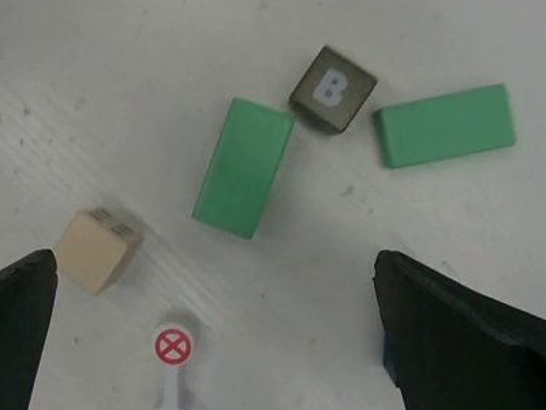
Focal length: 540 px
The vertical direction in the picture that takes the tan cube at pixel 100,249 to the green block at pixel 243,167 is up.
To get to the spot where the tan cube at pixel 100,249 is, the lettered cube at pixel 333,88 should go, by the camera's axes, 10.6 cm left, 7.3 cm down and 1.0 cm forward.
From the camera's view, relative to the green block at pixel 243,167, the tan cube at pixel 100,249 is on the left.
